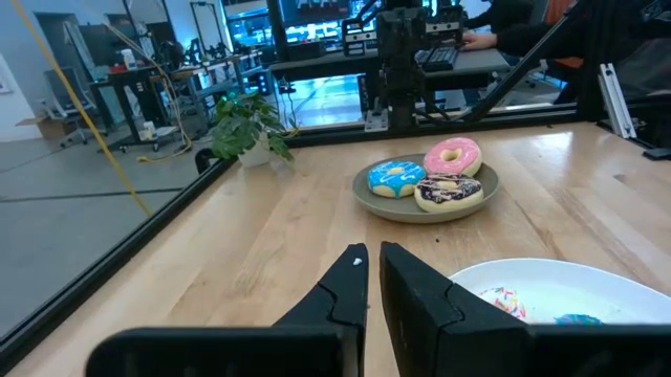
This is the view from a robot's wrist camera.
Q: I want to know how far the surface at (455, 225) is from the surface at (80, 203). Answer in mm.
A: around 3431 millimeters
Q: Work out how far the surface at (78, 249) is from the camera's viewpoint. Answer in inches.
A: around 86 inches
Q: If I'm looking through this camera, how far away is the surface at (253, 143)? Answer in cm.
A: around 64 centimeters
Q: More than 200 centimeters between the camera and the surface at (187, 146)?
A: yes
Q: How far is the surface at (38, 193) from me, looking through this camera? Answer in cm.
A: around 326 centimeters
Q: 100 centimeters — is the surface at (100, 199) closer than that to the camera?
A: no
